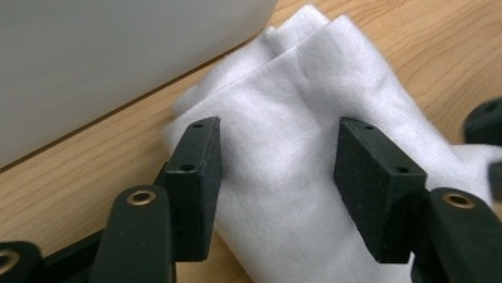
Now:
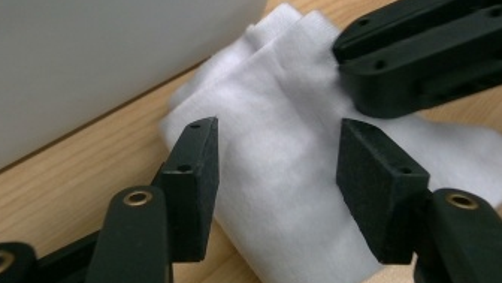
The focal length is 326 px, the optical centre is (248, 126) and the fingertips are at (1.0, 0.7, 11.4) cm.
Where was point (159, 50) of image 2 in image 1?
[162, 48]
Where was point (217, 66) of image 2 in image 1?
[231, 70]
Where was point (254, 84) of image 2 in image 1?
[273, 91]
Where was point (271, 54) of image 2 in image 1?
[293, 61]
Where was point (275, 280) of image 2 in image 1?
out of view
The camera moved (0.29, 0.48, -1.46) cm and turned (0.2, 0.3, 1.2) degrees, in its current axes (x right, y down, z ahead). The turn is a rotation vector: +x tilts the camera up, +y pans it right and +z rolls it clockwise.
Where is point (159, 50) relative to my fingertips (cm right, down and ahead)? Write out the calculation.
Same point in image 1: (162, 48)
Lens distortion: small
Corrected for the turn = (162, 48) rotated by (-0.2, -0.3, -1.2) degrees = (159, 51)
Disparity in y = 51 − 50 = 1 px, too small to triangulate
Depth by eye ≈ 18.2 cm
Right of the camera = (x − centre x) × depth ÷ focal length = (159 − 248) × 18.2 ÷ 326 = -5.0 cm
Down from the camera = (y − centre y) × depth ÷ focal length = (50 − 126) × 18.2 ÷ 326 = -4.2 cm
From the fingertips = (right, down, depth) − fingertips = (-5.0, -4.2, 18.2) − (1.0, 0.7, 11.4) = (-6.0, -4.9, 6.8) cm
Between the fingers? no
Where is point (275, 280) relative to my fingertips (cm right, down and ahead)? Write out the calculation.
Same point in image 1: out of view, so can't triangulate
Depth by eye ≈ 15.9 cm
Right of the camera = (x − centre x) × depth ÷ focal length = (275 − 248) × 15.9 ÷ 326 = 1.3 cm
Down from the camera = (y − centre y) × depth ÷ focal length = (280 − 126) × 15.9 ÷ 326 = 7.5 cm
From the fingertips = (right, down, depth) − fingertips = (1.3, 7.5, 15.9) − (1.0, 0.7, 11.4) = (0.3, 6.8, 4.5) cm
Between the fingers? no
